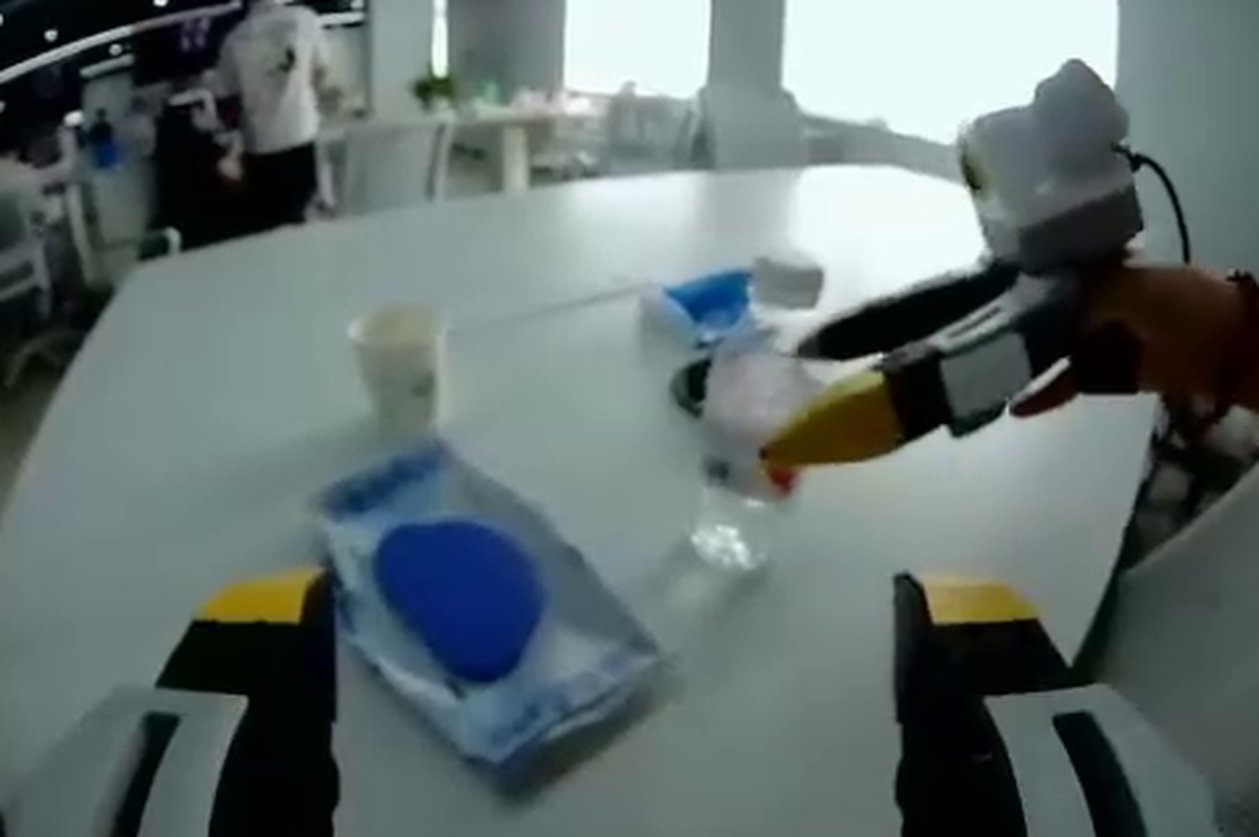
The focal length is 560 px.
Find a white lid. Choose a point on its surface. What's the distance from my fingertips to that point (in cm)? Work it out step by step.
Where the fingertips would meet: at (598, 559), depth ~ 12.4 cm
White lid: at (788, 280), depth ~ 22.0 cm
Ahead = object depth - fingertip depth = 22.0 - 12.4 = 9.6 cm
Right of the fingertips ~ 7.6 cm
Down from the fingertips ~ -7.6 cm
Distance = sqrt(ahead**2 + right**2 + down**2) = sqrt(9.6**2 + 7.6**2 + (-7.6)**2) = 14.4 cm
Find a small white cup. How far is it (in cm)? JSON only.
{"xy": [404, 385], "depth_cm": 36.2}
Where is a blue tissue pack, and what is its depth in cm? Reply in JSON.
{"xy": [472, 609], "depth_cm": 24.7}
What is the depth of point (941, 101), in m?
1.949
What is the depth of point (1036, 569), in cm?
25.8
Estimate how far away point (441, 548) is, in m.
0.278
